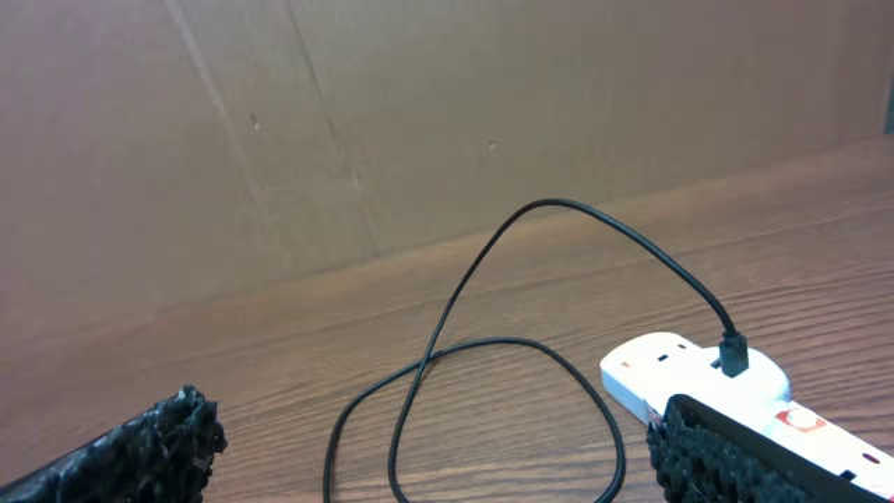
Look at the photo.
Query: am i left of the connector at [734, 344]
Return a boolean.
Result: true
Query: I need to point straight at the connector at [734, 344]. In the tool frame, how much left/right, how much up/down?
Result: Shift 14.6 centimeters right and 6.7 centimeters down.
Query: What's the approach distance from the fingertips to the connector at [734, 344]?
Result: It's 11.6 centimeters.
